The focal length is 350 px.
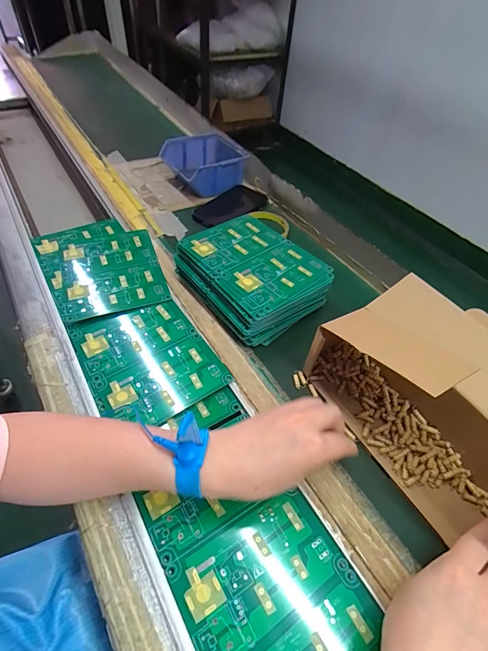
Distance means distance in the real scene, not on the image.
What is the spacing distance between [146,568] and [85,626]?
173 mm

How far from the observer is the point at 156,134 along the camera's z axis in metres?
1.012

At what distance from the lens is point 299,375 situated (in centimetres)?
41.1

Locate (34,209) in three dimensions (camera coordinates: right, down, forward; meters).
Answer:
(-0.681, -0.377, 1.128)

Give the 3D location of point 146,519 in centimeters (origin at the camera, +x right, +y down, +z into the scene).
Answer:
(-8.8, 17.5, 31.3)

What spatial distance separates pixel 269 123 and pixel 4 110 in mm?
1667

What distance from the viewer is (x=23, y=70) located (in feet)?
4.255

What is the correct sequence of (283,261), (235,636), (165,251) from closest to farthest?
(235,636), (283,261), (165,251)

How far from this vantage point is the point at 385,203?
2.095 m

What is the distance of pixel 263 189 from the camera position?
0.702 meters

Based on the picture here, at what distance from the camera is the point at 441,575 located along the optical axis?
25.1 cm

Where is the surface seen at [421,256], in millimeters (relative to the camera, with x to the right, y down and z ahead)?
(754, -291, 1472)

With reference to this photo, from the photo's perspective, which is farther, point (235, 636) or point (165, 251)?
point (165, 251)

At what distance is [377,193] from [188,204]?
6.002 ft

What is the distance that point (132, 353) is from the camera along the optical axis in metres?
0.424

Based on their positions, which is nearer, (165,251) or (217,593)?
(217,593)

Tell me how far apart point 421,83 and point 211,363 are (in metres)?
2.001

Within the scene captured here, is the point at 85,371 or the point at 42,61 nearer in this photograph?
the point at 85,371

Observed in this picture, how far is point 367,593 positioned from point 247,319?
27.3cm

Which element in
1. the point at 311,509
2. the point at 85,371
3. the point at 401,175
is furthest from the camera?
the point at 401,175

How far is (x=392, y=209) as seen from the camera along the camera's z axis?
206.5cm

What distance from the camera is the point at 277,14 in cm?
176.5

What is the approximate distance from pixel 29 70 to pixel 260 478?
1.625 meters
